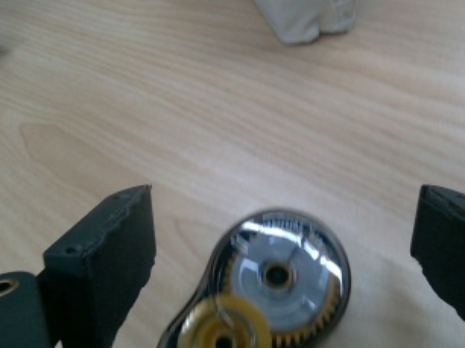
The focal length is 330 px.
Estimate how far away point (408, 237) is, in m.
0.12
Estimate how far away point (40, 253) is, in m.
0.15
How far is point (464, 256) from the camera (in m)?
0.07
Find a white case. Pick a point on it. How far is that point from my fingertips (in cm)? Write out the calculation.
Where the fingertips would meet: pixel (282, 201), depth ≈ 11.2 cm
White case: pixel (306, 18), depth ≈ 17.4 cm
Ahead = object depth - fingertip depth = 17.4 - 11.2 = 6.2 cm
Right of the fingertips ≈ 1.8 cm
Down from the fingertips ≈ -9.3 cm
Distance = sqrt(ahead^2 + right^2 + down^2) = sqrt(6.2^2 + 1.8^2 + (-9.3)^2) = 11.3 cm
